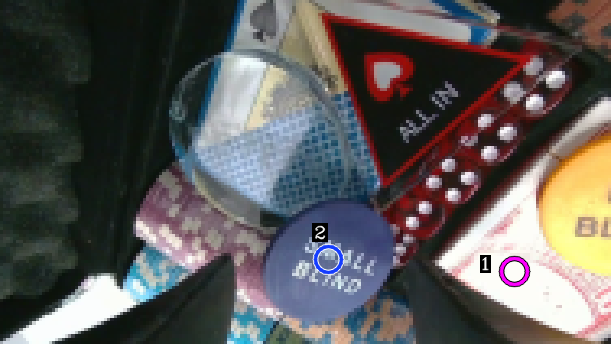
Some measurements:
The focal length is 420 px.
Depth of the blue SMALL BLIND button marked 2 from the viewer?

14.0 centimeters

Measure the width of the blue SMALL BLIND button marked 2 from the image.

4.6 centimeters

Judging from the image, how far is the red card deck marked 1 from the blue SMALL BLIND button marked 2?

6.5 centimeters

